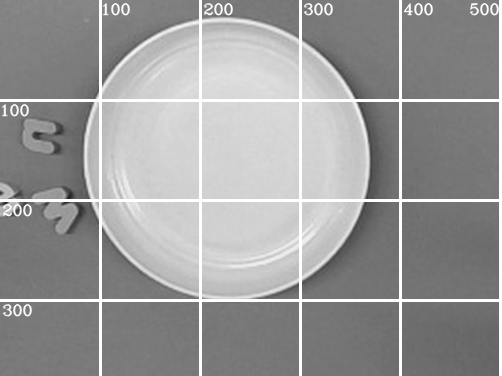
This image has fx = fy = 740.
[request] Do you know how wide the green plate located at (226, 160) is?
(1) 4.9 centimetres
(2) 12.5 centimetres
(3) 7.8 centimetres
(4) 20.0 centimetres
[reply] (4)
